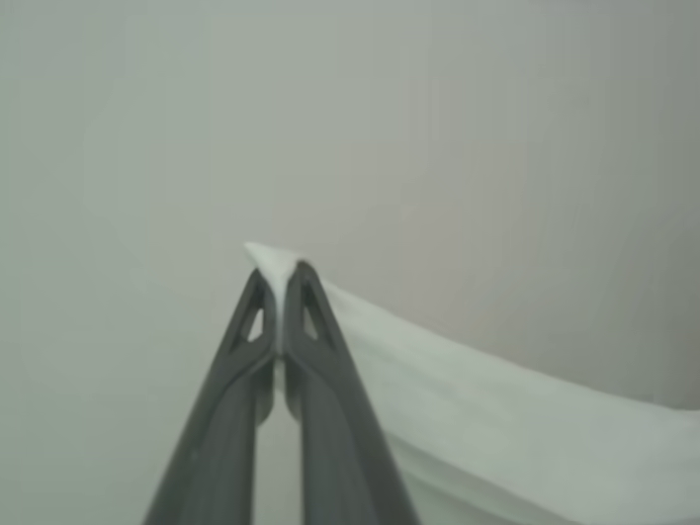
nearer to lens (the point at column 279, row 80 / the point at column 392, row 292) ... the point at column 279, row 80
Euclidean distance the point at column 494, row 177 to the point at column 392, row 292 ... 168 millimetres
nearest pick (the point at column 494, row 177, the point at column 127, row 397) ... the point at column 127, row 397
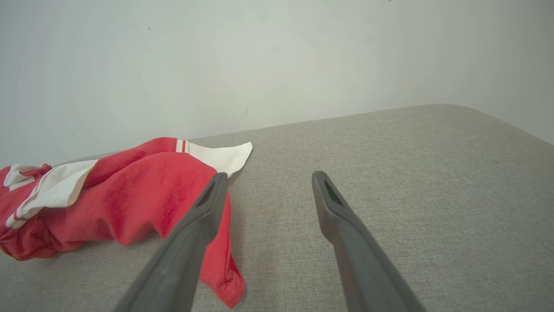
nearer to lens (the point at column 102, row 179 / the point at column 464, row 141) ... the point at column 102, row 179
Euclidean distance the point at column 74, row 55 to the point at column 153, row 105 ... 235 millimetres
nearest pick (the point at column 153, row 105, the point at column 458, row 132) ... the point at column 458, row 132
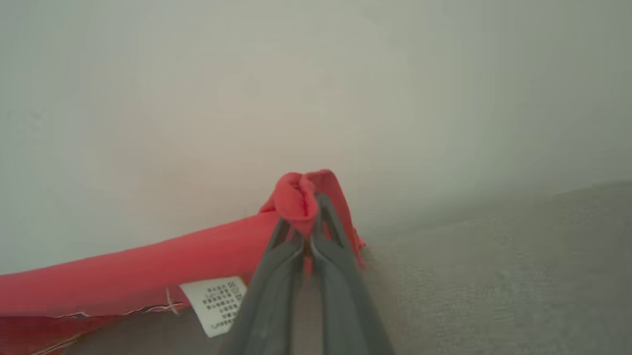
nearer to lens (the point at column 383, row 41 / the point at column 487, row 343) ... the point at column 487, row 343
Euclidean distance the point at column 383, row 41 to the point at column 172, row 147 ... 298 millimetres
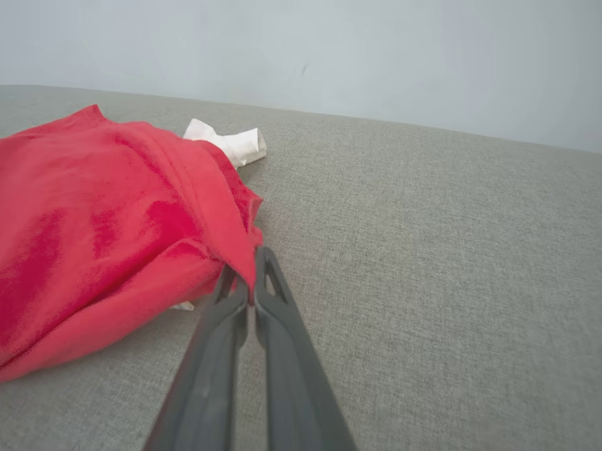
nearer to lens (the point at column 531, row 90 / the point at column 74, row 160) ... the point at column 74, row 160
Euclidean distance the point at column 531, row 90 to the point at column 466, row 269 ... 376 millimetres
